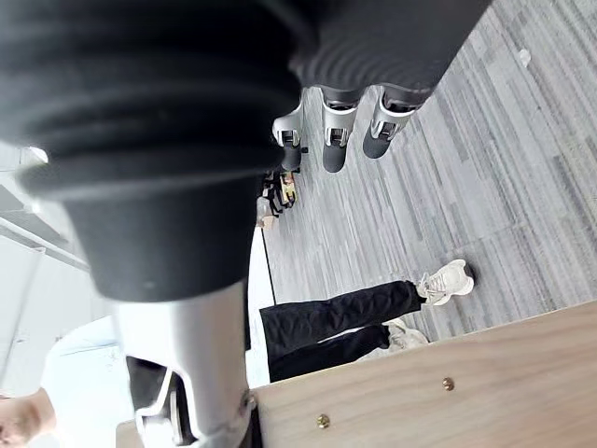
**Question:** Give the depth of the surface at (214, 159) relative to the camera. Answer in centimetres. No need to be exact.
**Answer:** 6 centimetres

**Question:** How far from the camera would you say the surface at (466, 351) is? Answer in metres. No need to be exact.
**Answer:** 0.25 metres

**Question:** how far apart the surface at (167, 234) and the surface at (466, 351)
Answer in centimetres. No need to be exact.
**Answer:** 28 centimetres

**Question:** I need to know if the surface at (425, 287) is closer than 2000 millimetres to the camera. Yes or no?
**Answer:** Yes

